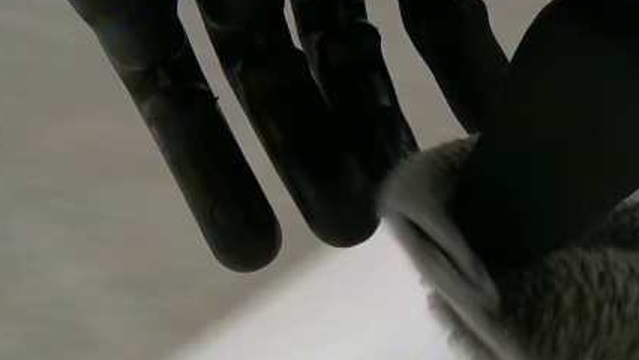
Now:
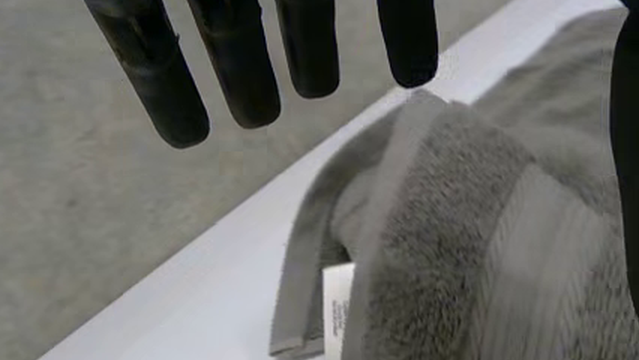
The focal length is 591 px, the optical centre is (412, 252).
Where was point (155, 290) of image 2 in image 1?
[357, 265]
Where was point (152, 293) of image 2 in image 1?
[354, 268]
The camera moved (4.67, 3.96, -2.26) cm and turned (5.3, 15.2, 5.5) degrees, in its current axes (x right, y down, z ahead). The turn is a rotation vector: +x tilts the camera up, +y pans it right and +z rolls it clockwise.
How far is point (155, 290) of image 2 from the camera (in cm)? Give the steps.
Match in image 1: (357, 265)
Lens distortion: small
Corrected for the turn = (357, 265) rotated by (-5.3, -15.2, -5.5) degrees = (194, 336)
Disparity in y = 336 - 290 = 46 px
Pixels from centre = 336 - 252 = 84 px
Depth = (focal length * move down - pixels from centre * move ahead) / disparity = (591 * 3.96 - 84 * (-2.26)) / 46 = (2340.36 - (-189.84)) / 46 = 2530.2 / 46 = 55.0 cm
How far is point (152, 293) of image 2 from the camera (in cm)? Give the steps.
Match in image 1: (354, 268)
Lens distortion: small
Corrected for the turn = (354, 268) rotated by (-5.3, -15.2, -5.5) degrees = (191, 340)
Disparity in y = 340 - 293 = 47 px
Pixels from centre = 340 - 252 = 88 px
Depth = (focal length * move down - pixels from centre * move ahead) / disparity = (591 * 3.96 - 88 * (-2.26)) / 47 = (2340.36 - (-198.88)) / 47 = 2539.24 / 47 = 54.0 cm
